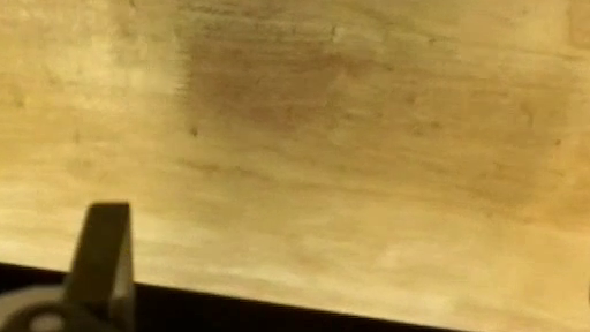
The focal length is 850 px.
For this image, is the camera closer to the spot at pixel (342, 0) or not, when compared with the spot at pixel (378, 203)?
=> Yes
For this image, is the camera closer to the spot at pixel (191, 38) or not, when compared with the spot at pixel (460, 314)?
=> Yes
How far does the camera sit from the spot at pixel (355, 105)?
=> 32.0 centimeters
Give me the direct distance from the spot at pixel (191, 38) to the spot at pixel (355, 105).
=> 6.6 centimeters
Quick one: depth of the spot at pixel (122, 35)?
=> 30.4 centimeters
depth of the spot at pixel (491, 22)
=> 29.6 centimeters
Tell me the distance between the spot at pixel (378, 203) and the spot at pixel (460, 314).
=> 7.9 centimeters
